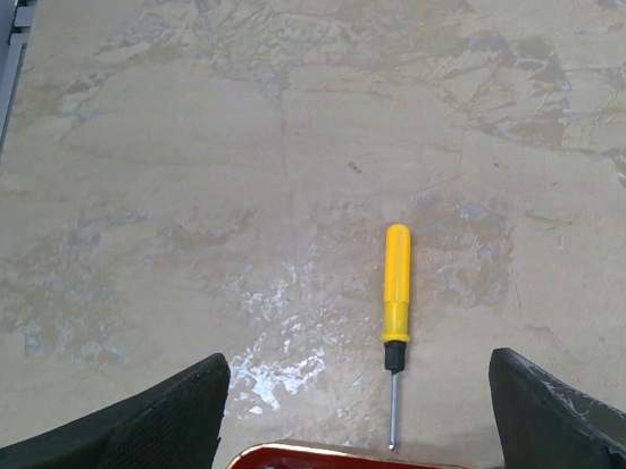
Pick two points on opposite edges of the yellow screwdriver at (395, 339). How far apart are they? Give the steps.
Physical size ≈ 14.6 cm
Edges: (394, 448), (397, 224)
Size in the image = √((397 - 394)² + (448 - 224)²) = 224 px
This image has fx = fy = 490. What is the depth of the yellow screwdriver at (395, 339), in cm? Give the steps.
Depth = focal length × physical size / size in the image = 490 × 14.6 / 224 = 31.9 cm
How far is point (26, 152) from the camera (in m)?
0.384
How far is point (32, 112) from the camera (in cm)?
39.4
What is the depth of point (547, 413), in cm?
9.6
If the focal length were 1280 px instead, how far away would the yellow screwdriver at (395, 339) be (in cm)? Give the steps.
Depth = focal length × physical size / size in the image = 1280 × 14.6 / 224 = 83.4 cm
